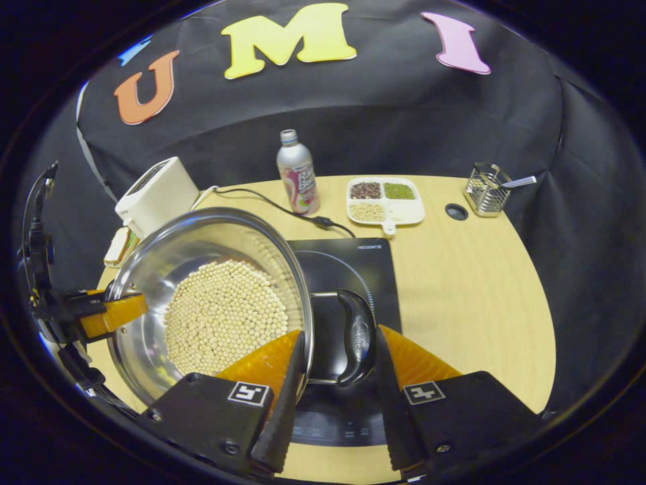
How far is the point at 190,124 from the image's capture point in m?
0.46

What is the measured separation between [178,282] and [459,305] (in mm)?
404

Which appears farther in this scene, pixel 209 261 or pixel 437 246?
pixel 437 246

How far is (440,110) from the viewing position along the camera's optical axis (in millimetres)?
409

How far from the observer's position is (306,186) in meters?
0.40

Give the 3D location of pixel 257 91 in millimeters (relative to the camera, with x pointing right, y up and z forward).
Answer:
(-178, 445, 411)

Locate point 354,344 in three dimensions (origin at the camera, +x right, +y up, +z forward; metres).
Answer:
(0.018, -0.069, 0.115)

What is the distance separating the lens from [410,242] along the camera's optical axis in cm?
36.3

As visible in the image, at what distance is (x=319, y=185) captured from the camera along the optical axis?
1.714 feet

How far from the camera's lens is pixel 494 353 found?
0.20 meters

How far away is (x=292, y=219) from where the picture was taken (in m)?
0.46

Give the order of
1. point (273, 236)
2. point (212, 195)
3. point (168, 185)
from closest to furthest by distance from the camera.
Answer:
point (273, 236), point (168, 185), point (212, 195)

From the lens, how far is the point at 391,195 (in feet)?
1.43

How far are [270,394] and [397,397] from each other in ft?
0.17

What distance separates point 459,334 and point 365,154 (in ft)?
1.79

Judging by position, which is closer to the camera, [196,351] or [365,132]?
[196,351]

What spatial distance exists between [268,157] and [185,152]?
298 millimetres

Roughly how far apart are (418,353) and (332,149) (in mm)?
589

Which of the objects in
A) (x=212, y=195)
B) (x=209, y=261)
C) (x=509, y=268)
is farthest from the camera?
(x=212, y=195)

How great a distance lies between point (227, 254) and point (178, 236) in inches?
2.69

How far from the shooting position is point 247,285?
221 millimetres

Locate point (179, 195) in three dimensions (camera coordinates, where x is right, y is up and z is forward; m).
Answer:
(-0.400, 0.151, 0.490)

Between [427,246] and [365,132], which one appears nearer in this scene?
[427,246]
